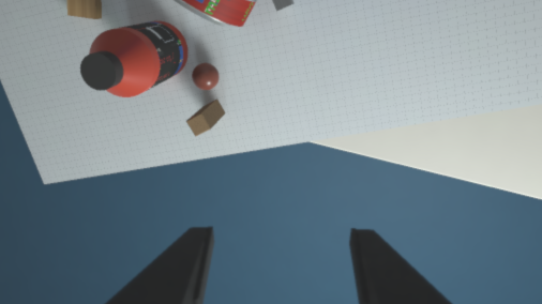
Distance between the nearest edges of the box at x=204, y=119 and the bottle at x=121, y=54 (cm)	4.3
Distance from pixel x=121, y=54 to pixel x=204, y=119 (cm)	9.8
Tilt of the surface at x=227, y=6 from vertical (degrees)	47
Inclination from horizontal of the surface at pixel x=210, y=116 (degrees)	89
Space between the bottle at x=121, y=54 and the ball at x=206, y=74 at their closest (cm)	1.3
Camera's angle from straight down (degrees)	23
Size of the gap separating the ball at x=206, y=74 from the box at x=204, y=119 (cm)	1.4
